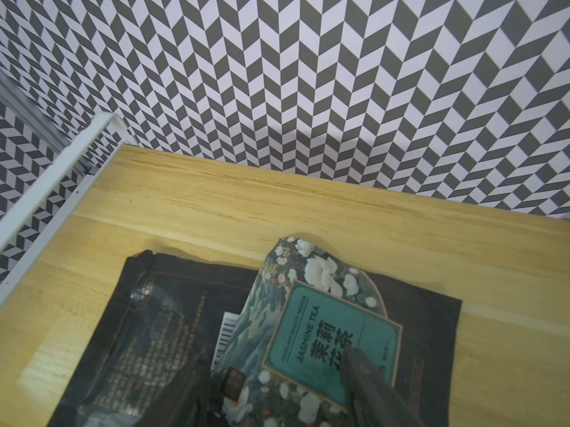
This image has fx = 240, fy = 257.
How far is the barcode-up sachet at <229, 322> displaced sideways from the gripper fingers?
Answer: About 15 millimeters to the left, I think.
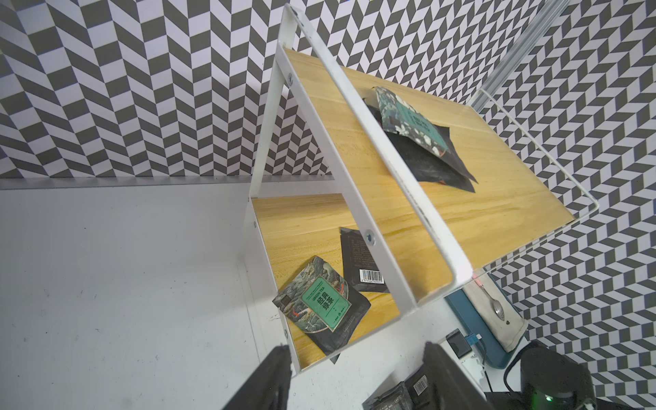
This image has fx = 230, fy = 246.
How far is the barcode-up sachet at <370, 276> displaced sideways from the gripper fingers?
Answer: About 38 millimeters to the right, I think.
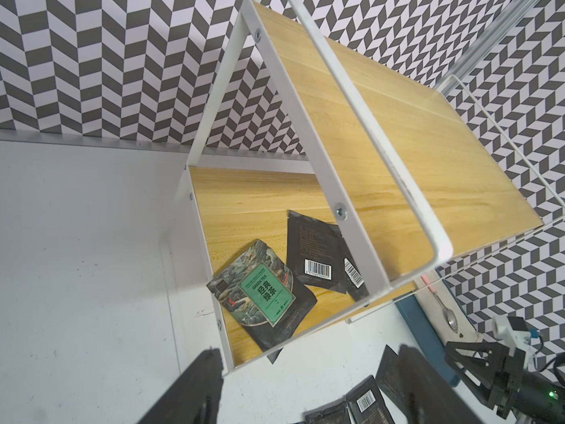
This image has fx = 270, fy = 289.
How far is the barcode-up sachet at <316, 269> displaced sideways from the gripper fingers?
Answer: About 30 millimeters to the right, I think.
